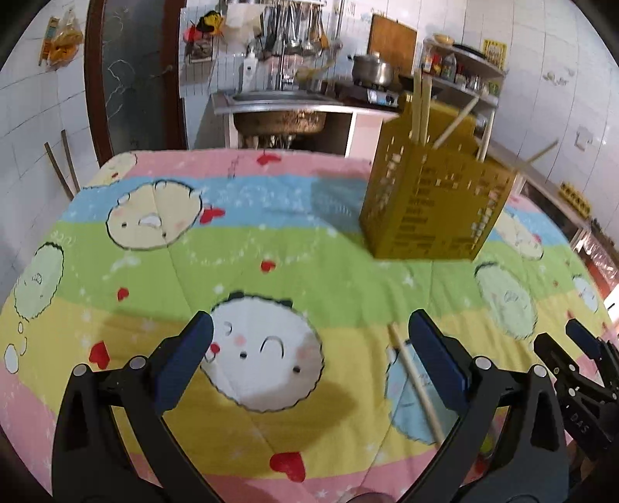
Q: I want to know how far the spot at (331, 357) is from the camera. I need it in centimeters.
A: 16.4 cm
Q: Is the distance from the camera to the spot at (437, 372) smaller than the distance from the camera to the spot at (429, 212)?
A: yes
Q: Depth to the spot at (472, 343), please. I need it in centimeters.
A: 17.2 cm
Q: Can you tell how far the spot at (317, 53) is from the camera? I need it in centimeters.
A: 109.3 cm
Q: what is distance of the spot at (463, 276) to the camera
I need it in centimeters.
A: 23.3 cm
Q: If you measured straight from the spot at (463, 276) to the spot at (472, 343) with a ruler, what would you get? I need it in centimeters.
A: 8.7 cm
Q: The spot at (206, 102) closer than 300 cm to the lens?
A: yes
